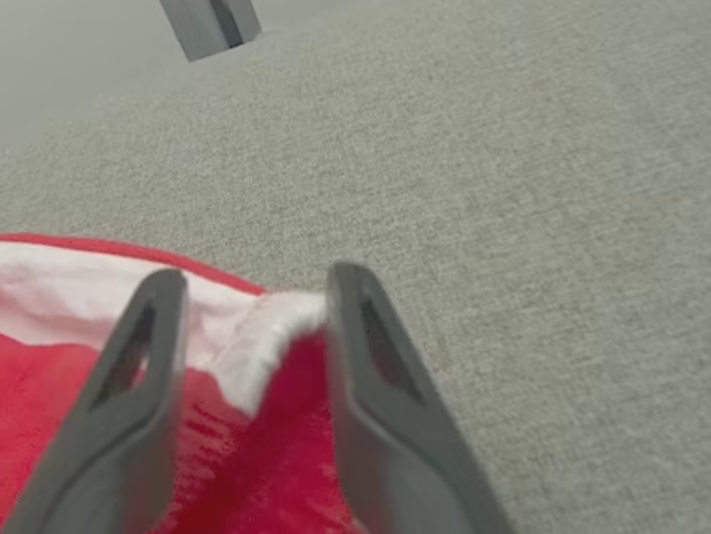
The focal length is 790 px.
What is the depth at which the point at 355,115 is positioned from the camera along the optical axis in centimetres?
25.0

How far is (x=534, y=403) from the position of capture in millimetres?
154

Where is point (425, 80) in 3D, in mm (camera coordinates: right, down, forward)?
(22, -61, 257)

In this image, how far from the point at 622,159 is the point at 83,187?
0.554ft

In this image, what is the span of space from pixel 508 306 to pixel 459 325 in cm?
1.1

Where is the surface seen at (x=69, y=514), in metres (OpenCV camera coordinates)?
(-0.025, 0.021, 0.066)

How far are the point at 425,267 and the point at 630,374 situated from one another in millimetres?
51

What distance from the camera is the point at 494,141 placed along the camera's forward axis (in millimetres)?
220

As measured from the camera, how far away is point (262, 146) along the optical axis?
0.25m

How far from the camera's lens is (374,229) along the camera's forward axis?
0.664ft

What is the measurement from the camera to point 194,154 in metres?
0.26

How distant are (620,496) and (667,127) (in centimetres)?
10.5

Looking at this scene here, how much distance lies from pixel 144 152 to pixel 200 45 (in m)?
0.39

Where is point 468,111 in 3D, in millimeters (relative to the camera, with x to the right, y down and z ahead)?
(32, -46, 235)

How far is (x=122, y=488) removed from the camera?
0.07 meters

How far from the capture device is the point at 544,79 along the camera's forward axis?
0.24m

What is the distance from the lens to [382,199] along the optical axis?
8.35 inches

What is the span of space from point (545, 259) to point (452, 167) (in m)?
0.04
